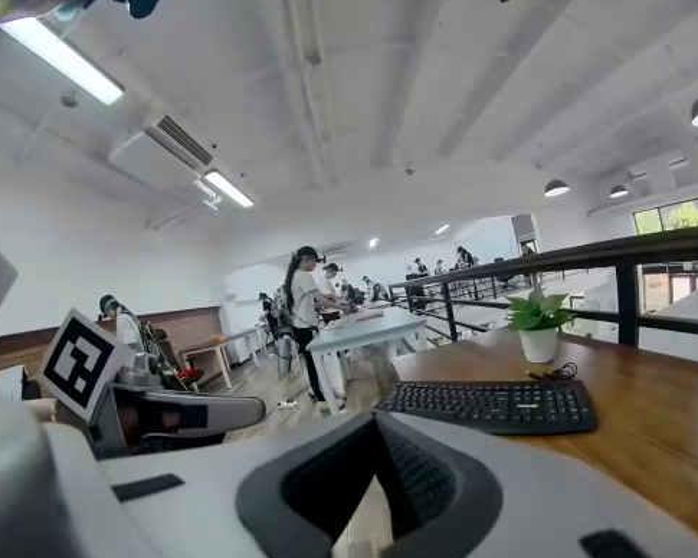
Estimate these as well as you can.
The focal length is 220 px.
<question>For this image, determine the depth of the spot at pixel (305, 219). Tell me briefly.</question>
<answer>4.88 m or so.</answer>
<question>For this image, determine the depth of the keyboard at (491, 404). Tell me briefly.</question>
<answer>0.32 m or so.</answer>
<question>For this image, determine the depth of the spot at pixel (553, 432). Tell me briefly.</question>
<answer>0.19 m or so.</answer>
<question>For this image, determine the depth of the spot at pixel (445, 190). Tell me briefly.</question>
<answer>4.65 m or so.</answer>
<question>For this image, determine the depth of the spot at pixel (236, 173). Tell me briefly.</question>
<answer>3.71 m or so.</answer>
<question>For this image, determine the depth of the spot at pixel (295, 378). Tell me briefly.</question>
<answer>3.15 m or so.</answer>
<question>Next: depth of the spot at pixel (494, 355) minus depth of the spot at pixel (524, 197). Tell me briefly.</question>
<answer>Approximately -3.87 m.</answer>
